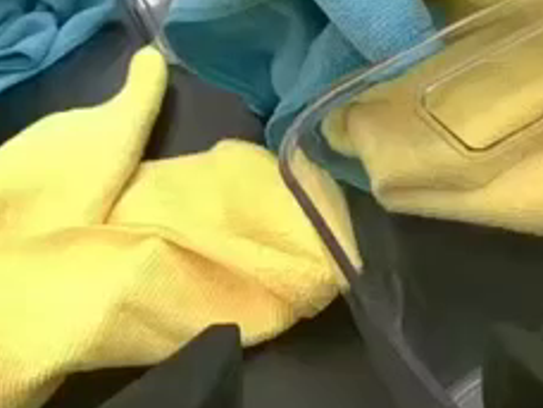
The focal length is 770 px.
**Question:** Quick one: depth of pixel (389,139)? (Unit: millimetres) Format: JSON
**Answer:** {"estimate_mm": 296}

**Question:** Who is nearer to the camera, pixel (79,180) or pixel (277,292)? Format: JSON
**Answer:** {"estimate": "pixel (277,292)"}

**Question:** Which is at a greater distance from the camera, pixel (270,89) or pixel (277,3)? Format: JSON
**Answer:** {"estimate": "pixel (270,89)"}

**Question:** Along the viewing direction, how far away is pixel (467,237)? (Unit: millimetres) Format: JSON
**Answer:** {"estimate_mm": 285}

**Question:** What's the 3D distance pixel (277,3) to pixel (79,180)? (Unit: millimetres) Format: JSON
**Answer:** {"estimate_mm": 132}

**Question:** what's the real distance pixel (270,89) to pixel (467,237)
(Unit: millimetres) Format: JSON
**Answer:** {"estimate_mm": 148}

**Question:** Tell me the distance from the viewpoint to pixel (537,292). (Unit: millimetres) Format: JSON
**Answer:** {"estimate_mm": 253}

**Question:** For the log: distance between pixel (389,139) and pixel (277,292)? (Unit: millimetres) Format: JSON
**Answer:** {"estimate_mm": 76}

